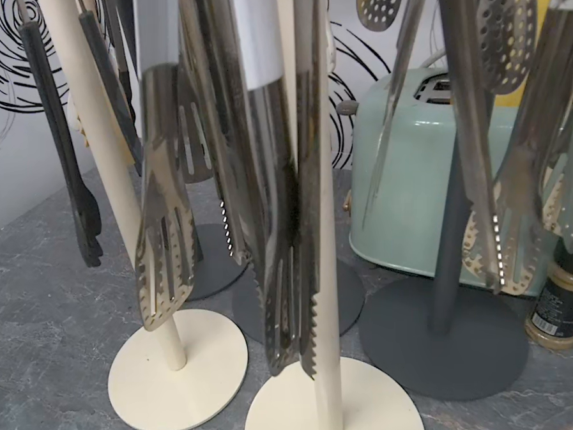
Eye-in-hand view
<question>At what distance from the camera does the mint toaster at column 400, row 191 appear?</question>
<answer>41.4 cm</answer>
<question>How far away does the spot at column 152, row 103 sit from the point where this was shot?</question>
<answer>14.9 cm</answer>
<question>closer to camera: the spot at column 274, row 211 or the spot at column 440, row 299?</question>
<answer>the spot at column 274, row 211</answer>
